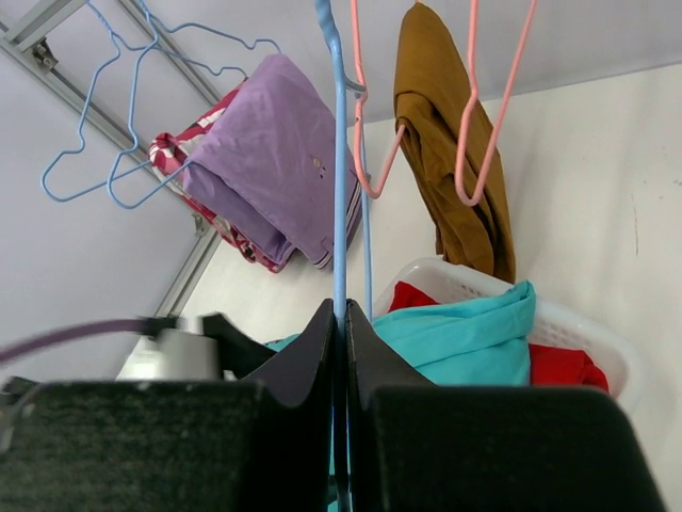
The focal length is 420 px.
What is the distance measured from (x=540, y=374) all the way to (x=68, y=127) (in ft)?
2.905

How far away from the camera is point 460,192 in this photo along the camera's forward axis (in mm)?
355

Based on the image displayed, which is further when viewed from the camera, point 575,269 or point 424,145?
point 575,269

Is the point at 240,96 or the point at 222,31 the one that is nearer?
the point at 240,96

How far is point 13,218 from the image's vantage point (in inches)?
28.41

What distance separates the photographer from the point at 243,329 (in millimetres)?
751

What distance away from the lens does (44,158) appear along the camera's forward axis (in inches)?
29.66

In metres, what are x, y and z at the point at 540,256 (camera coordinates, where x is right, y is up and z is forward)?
(0.253, 0.002, 0.539)

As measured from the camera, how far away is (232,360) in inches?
11.98

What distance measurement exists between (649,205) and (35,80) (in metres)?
0.972

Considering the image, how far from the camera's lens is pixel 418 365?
39.1 centimetres

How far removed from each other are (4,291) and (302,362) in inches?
33.86

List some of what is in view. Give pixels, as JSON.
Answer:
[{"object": "bare light-blue wire hanger", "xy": [339, 160]}]

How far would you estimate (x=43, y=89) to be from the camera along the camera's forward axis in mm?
736

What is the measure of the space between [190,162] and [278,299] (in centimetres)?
32.1

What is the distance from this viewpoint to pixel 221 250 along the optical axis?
3.093 ft

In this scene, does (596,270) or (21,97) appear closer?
(596,270)

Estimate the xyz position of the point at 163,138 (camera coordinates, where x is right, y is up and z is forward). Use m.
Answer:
(-0.237, 0.156, 0.538)
